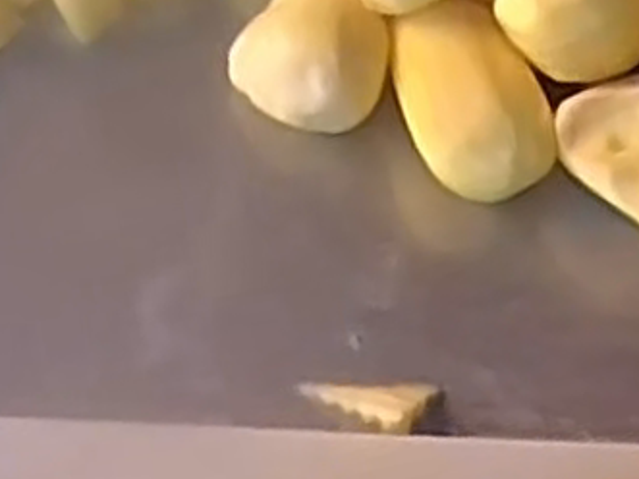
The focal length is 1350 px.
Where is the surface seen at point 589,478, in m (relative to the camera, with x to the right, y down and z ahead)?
(0.091, 0.080, 0.463)

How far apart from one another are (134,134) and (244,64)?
0.222 feet

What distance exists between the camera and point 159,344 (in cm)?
52.1

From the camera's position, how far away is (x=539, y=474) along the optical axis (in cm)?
45.9

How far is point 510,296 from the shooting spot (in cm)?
52.3

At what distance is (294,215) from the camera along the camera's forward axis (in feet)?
1.832

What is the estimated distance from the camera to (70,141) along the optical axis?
1.934 ft

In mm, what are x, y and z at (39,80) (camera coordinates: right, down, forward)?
(-122, -70, 587)

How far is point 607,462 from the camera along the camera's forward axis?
1.528 ft

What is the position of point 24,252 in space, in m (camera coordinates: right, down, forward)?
(-0.126, 0.005, 0.575)

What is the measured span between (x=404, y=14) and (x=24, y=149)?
0.174m

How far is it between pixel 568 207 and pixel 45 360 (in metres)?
0.222

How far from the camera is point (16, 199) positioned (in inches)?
22.83

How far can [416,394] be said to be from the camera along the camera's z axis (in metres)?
0.505

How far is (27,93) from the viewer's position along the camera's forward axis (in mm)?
587
